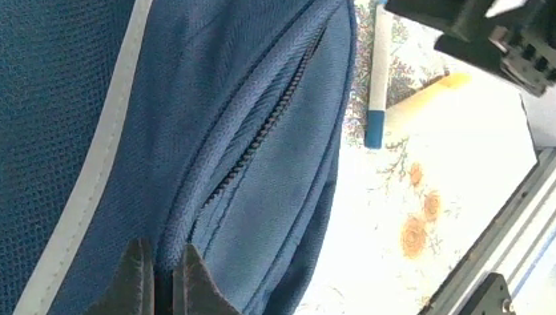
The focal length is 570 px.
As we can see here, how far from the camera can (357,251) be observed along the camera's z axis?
0.481m

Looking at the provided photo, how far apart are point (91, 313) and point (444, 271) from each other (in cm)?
52.3

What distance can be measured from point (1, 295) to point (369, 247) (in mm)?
358

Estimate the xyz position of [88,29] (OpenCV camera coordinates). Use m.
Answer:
(-0.070, -0.047, 0.204)

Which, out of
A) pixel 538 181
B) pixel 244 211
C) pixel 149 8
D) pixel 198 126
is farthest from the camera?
pixel 538 181

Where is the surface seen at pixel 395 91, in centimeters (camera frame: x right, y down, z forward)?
(9.7, -5.6, 51.6)

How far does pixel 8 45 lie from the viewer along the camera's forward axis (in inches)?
7.26

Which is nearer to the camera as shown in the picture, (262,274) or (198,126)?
(198,126)

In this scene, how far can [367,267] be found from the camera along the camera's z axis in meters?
0.491

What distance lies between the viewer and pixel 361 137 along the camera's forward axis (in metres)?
0.484

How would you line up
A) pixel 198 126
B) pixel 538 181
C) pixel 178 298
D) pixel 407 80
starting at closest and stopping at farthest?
pixel 178 298 < pixel 198 126 < pixel 407 80 < pixel 538 181

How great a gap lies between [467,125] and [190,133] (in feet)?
1.618

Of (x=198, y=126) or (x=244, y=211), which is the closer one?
(x=198, y=126)

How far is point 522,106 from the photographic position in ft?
2.218

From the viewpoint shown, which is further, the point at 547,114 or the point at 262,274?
the point at 547,114

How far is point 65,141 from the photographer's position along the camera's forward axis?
0.632 feet

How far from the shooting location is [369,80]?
19.35 inches

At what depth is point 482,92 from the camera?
61.4cm

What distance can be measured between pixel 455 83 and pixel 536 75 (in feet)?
0.593

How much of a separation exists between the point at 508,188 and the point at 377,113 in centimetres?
24.1

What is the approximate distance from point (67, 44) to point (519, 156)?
0.577 meters

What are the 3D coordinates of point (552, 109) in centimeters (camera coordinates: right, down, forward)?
(31.4, -5.5, 73.4)

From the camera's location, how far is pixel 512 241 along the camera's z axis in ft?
2.118
